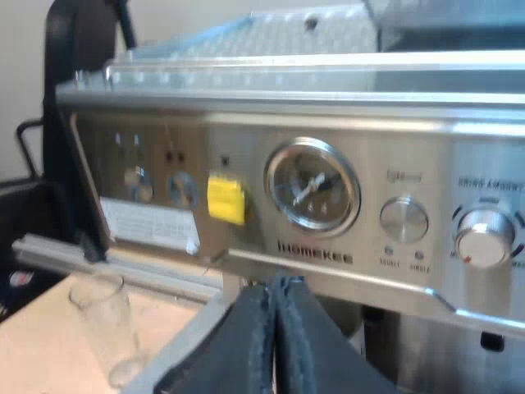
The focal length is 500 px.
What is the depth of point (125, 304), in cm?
48.7
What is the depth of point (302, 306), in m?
0.106
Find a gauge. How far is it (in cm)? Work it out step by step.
Location: (312, 185)
Opposite edges: (277, 149), (351, 223)
Span in pixels = sqrt((351 - 277)^2 + (223 - 149)^2) = 105 px
Real span: about 4.8 cm
Distance from the camera = focal length * real span / span in pixels = 500 * 4.8 / 105 = 22.9 cm
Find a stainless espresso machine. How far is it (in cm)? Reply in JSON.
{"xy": [338, 147], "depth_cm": 21.6}
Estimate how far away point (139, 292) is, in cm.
67.2
